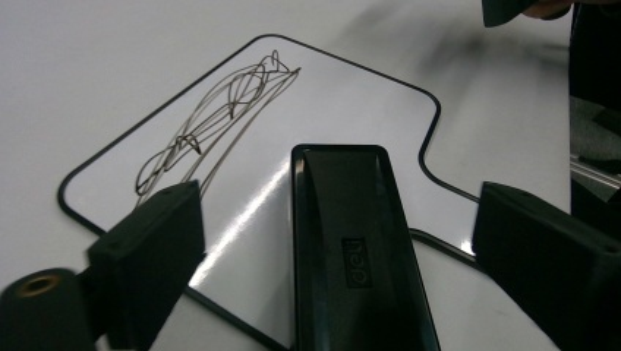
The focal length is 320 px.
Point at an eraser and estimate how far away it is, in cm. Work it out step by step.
Location: (359, 247)
Edge pixels: (294, 249), (410, 247)
Size in pixels = √((410 − 294)² + (249 − 247)²) = 116 px
Real size ≈ 4.6 cm
Distance = focal length × real size / size in pixels = 320 × 4.6 / 116 = 12.7 cm
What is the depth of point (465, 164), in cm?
20.2
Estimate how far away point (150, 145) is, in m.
0.187
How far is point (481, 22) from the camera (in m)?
0.334
